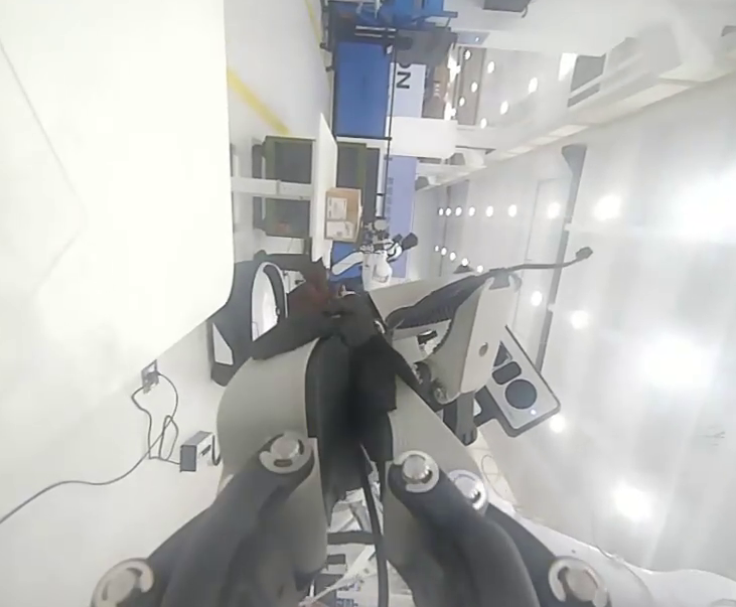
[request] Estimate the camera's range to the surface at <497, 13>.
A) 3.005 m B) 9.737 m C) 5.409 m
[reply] C) 5.409 m
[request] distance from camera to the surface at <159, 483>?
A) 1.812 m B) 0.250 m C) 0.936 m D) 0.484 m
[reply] A) 1.812 m
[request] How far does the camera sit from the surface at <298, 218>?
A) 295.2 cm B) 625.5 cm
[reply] A) 295.2 cm
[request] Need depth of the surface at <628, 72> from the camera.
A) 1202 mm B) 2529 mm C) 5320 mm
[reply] C) 5320 mm
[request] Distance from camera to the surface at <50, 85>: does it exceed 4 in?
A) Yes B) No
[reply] A) Yes
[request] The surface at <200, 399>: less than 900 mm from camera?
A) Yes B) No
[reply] B) No
